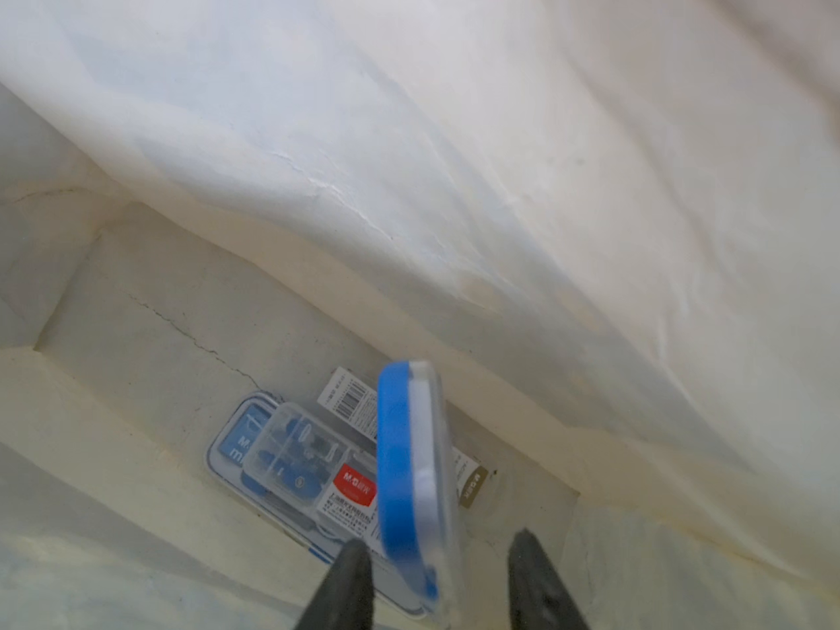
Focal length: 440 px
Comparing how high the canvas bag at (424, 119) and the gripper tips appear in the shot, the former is higher.
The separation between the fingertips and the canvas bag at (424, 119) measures 9.5 cm.
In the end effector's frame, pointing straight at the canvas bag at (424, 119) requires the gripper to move up.
